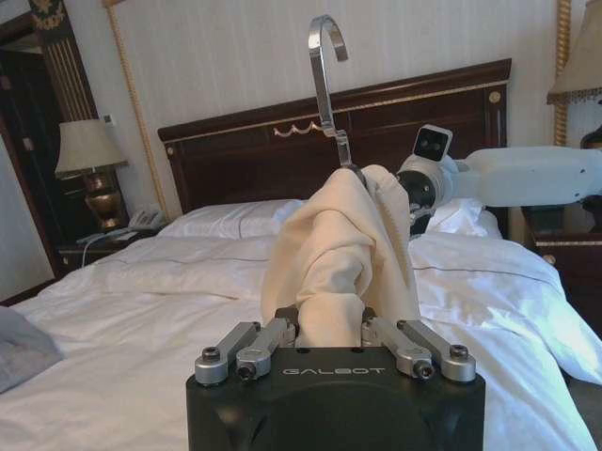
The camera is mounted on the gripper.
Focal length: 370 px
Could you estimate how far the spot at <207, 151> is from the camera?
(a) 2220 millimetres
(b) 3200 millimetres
a
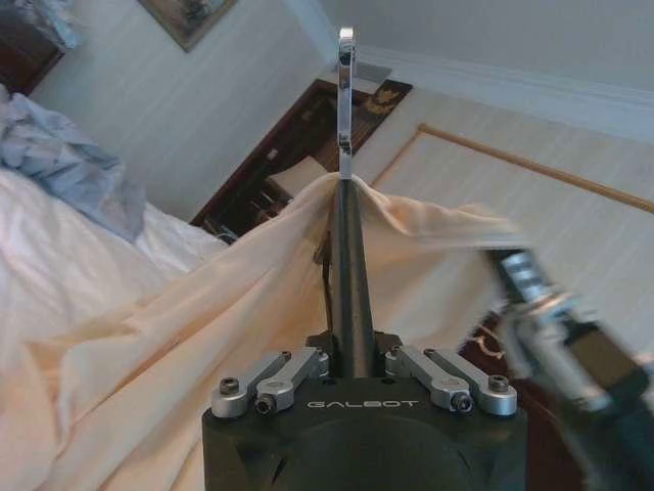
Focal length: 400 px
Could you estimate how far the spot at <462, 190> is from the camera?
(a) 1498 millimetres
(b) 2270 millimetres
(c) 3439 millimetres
b
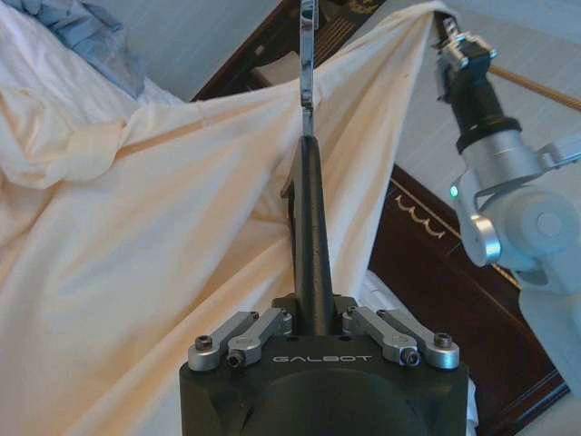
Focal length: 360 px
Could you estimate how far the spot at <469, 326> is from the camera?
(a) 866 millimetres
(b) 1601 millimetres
b
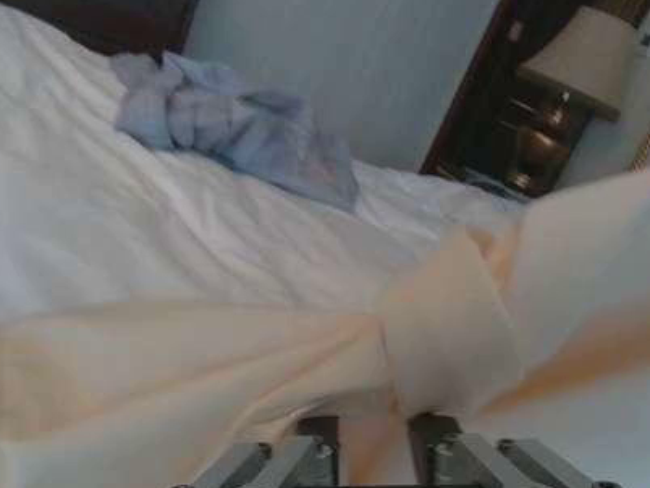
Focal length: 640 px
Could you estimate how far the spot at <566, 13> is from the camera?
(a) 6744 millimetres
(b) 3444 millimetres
b
